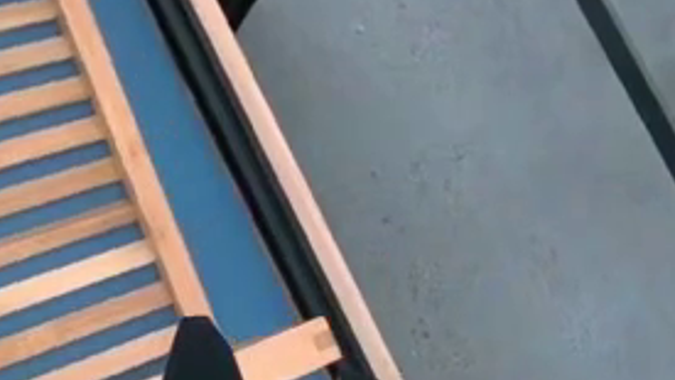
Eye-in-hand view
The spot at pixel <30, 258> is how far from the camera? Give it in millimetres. 429
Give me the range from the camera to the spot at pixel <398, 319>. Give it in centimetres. 143.4
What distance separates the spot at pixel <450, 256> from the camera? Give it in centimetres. 151.8
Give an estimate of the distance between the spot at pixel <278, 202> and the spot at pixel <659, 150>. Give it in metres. 1.500
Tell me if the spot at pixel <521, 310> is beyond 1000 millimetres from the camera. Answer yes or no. yes
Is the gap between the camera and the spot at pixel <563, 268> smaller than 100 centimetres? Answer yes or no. no
